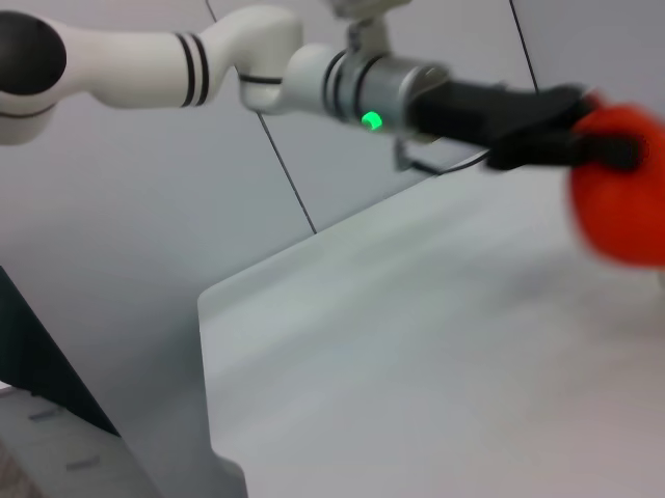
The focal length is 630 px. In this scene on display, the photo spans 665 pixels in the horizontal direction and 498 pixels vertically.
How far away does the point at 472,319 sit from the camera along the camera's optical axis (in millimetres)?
550

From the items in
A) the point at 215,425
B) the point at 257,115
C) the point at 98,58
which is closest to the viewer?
the point at 98,58

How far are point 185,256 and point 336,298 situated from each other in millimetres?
287

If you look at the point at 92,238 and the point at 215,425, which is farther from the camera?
the point at 92,238

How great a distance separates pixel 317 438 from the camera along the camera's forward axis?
1.601ft

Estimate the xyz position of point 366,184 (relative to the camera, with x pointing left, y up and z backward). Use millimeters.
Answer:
(-40, 99, -931)

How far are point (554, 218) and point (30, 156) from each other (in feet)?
2.068

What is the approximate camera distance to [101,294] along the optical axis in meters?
0.865

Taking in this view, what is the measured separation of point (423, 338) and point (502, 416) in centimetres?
13.6

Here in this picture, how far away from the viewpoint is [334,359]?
0.582 metres

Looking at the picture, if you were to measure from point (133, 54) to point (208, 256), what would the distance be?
43.9cm

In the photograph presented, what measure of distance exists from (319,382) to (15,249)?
0.493m

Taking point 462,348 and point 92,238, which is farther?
point 92,238

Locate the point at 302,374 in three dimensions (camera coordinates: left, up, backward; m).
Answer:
(0.034, -0.114, -0.582)

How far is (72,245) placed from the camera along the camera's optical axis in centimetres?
83.7

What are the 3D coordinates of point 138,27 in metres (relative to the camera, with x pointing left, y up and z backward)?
(0.250, 0.279, -0.792)

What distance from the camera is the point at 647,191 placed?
393mm

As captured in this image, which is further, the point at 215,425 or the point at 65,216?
the point at 65,216

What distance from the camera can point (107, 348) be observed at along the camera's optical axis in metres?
0.889

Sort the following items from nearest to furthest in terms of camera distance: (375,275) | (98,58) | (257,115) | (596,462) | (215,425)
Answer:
1. (596,462)
2. (98,58)
3. (215,425)
4. (375,275)
5. (257,115)

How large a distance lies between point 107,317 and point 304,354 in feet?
1.278

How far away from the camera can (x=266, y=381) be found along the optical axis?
23.47 inches

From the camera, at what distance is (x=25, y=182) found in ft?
2.627
